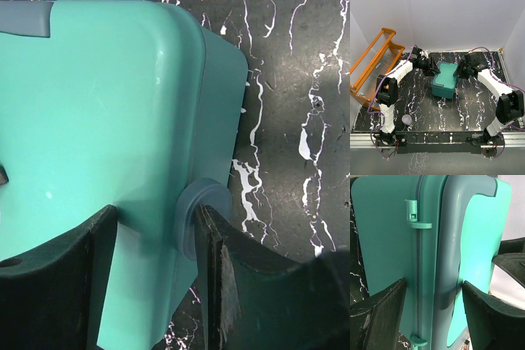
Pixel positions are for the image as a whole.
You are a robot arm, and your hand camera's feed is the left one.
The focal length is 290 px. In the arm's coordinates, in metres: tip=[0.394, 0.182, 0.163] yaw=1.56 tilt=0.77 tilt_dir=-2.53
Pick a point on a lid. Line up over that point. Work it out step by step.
Lid: pixel (84, 109)
Spot straight below the gripper: (155, 210)
Gap right in the image ≈ -0.034 m
Gap up in the image ≈ 0.050 m
Image right, in the arm's axes = (cos(yaw), sin(yaw)) = (cos(1.56), sin(1.56)) = (0.011, 1.000)
Image up, in the arm's axes = (-sin(yaw), cos(yaw)) = (-1.000, 0.011)
Move = gap right × image right + gap up × image up = -0.034 × (0.011, 1.000) + 0.050 × (-1.000, 0.011) = (-0.050, -0.033) m
Goal = tip + move = (0.394, 0.182) + (-0.050, -0.033) = (0.344, 0.149) m
Distance to move = √((-0.050)² + (-0.033)²) = 0.060 m
Lined up to begin with (within 0.02 m)? 0.060 ≥ 0.02, so no
